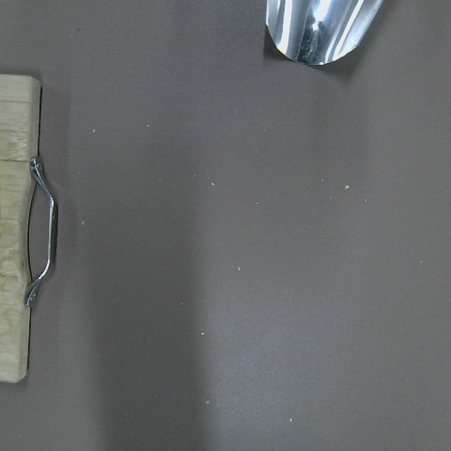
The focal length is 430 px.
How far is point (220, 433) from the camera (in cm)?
35.4
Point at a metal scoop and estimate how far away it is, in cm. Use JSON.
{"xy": [314, 32], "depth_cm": 31.6}
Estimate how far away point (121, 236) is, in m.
0.35
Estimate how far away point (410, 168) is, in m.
0.33
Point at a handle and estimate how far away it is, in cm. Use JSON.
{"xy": [37, 168], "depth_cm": 34.0}
